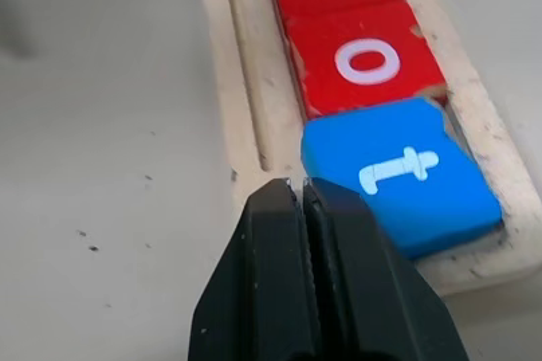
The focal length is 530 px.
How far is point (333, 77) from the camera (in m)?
0.118
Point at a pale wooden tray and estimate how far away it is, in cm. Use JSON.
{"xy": [262, 122], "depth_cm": 12.3}
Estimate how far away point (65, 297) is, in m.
0.107
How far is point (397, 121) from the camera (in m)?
0.108
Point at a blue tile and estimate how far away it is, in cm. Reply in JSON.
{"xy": [393, 155], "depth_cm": 10.4}
